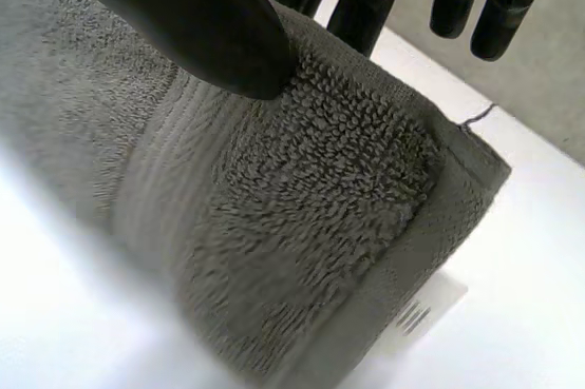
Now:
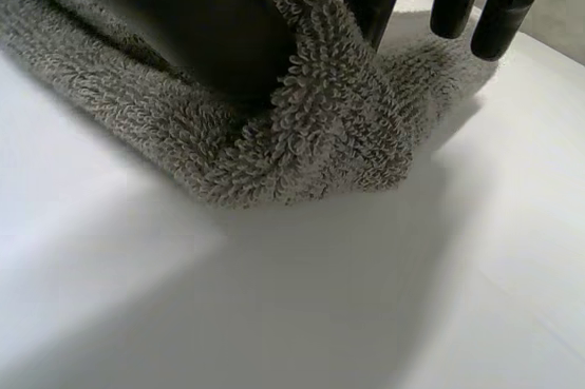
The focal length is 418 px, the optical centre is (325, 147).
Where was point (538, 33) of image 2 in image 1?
[463, 74]
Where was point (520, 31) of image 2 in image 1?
[448, 71]
